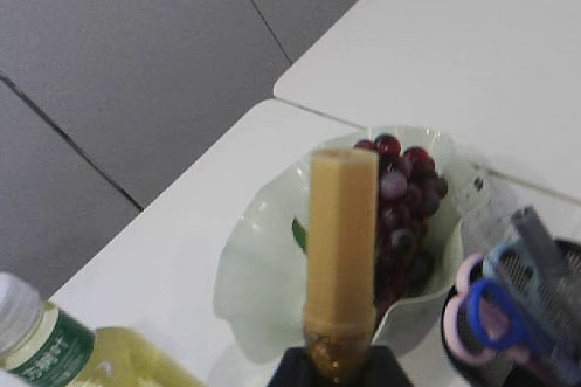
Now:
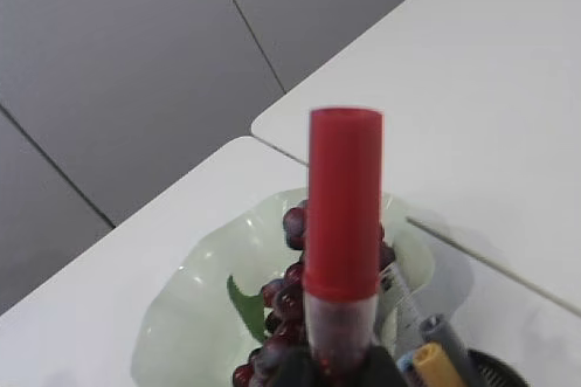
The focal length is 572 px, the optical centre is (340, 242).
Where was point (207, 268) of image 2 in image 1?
[264, 217]
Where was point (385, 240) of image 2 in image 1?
[435, 172]
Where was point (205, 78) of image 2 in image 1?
[211, 50]
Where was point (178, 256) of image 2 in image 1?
[225, 215]
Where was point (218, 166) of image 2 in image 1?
[247, 129]
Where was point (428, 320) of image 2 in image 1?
[518, 212]
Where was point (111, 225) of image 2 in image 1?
[134, 202]
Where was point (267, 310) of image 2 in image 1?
hidden
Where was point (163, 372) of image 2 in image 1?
[243, 311]
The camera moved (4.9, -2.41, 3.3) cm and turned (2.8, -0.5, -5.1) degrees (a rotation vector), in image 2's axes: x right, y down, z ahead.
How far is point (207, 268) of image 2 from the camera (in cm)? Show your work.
Match in image 1: (264, 217)
Lens distortion: small
Corrected for the turn = (264, 217) rotated by (-2.8, 0.5, 5.1) degrees = (270, 239)
Disparity in x = 270 − 207 = 63 px
Pixels from centre = 270 − 340 = -70 px
Depth = (focal length × move right − pixels from centre × move ahead) / disparity = (572 × 4.9 − (-70) × 3.3) / 63 = (2802.8 − (-231)) / 63 = 3033.8 / 63 = 48.2 cm
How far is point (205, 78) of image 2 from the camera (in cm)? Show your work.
Match in image 1: (211, 50)
Lens distortion: small
Corrected for the turn = (211, 50) rotated by (-2.8, 0.5, 5.1) degrees = (234, 71)
Disparity in x = 234 − 205 = 29 px
Pixels from centre = 234 − 340 = -106 px
Depth = (focal length × move right − pixels from centre × move ahead) / disparity = (572 × 4.9 − (-106) × 3.3) / 29 = (2802.8 − (-349.8)) / 29 = 3152.6 / 29 = 108.7 cm
